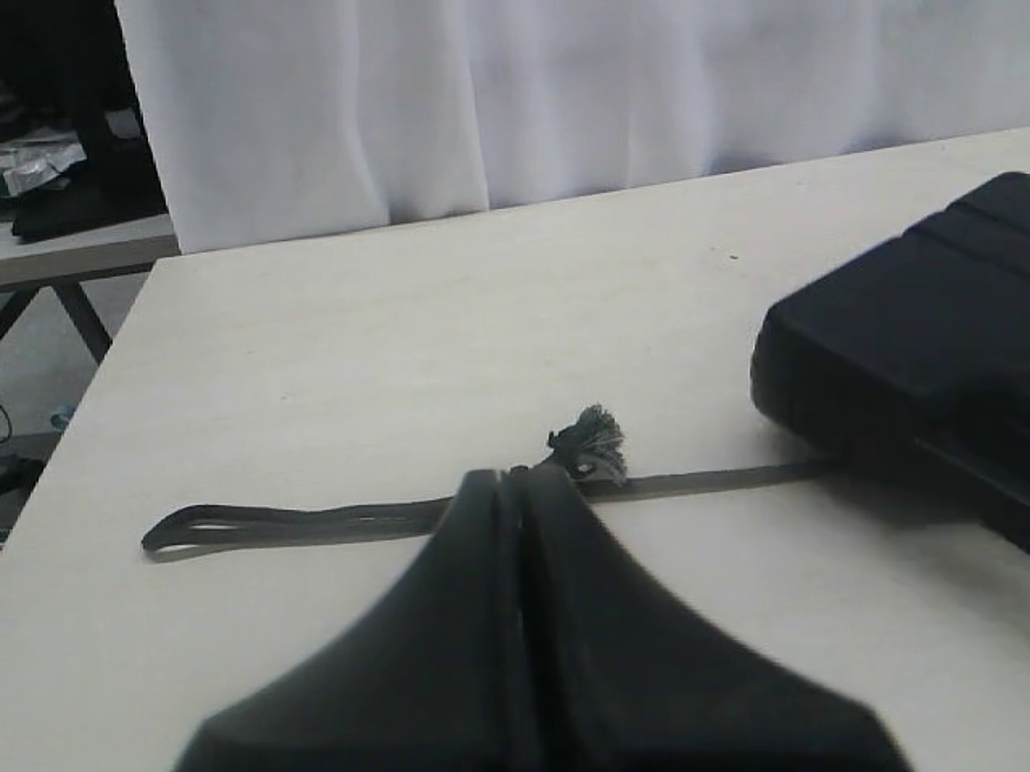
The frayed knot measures 3.7 cm across.
